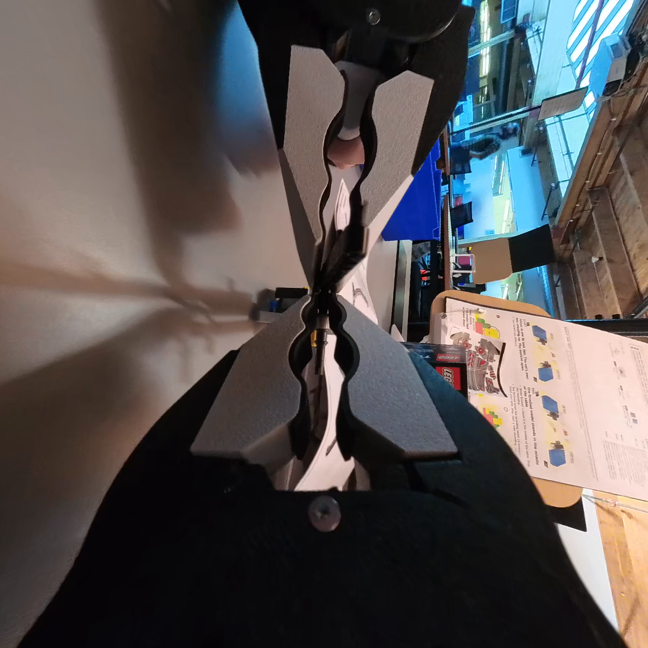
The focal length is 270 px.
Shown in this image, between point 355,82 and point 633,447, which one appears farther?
point 633,447

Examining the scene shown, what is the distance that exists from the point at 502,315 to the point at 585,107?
22.754 ft

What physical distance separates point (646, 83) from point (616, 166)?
1.231 meters

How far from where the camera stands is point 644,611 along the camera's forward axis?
3.837 metres

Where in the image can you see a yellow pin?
(313, 337)

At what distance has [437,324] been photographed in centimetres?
49.4

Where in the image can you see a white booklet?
(329, 438)

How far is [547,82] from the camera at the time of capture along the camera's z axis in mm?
4728

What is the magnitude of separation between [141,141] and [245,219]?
0.073 meters

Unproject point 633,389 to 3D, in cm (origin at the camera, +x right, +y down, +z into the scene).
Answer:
(55.1, 11.6, 48.4)

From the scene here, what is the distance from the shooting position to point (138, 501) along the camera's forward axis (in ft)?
0.180

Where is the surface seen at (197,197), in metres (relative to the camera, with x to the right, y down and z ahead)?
(-0.075, -0.075, 0.160)

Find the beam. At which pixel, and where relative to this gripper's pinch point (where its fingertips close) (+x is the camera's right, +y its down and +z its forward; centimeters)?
[345,252], offset (0.8, -1.1, -5.4)

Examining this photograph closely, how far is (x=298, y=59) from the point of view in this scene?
0.116 m

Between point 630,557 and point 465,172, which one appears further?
point 630,557

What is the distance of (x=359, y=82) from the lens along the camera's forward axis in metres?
0.141

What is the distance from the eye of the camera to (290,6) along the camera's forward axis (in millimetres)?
113

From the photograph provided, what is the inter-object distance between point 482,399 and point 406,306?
1.129ft

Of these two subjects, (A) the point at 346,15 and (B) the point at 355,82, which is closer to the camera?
(A) the point at 346,15

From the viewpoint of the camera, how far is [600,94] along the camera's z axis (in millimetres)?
3729
